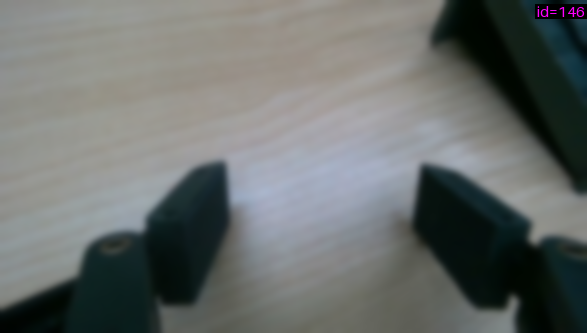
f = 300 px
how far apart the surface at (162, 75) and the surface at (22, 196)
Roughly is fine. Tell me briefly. Just about 7 centimetres.
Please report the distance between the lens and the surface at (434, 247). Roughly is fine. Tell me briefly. Depth: 9 centimetres.
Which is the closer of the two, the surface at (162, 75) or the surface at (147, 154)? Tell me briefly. That's the surface at (147, 154).
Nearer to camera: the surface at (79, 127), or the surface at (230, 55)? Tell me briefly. The nearer one is the surface at (79, 127).
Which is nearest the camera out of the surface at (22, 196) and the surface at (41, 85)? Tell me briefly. The surface at (22, 196) sits closer.
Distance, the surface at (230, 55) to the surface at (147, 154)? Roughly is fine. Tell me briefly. My estimate is 6 centimetres.
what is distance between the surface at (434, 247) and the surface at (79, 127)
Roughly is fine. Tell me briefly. approx 14 centimetres
